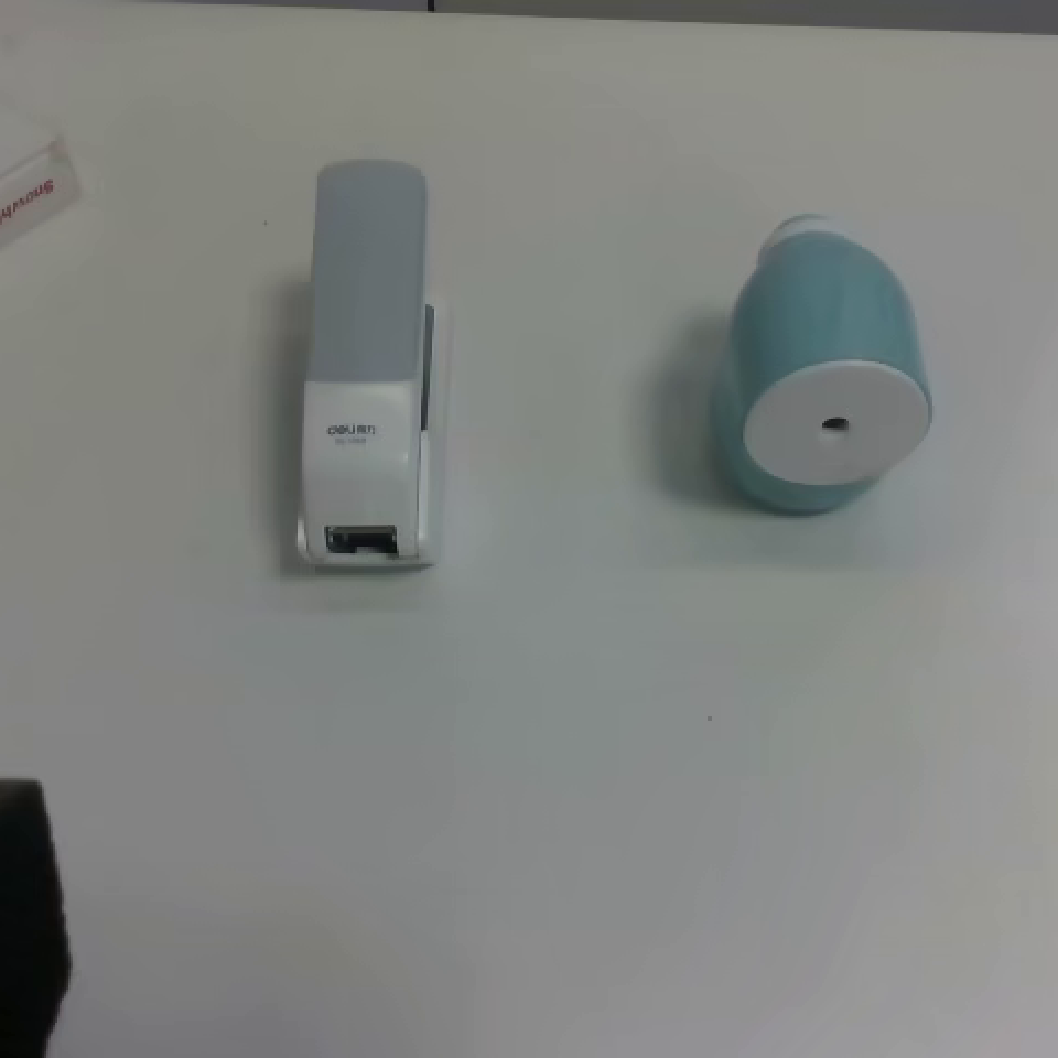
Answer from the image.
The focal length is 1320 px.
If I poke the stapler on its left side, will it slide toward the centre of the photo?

yes

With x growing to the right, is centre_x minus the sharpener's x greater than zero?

no

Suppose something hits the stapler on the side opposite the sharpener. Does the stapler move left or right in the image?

right

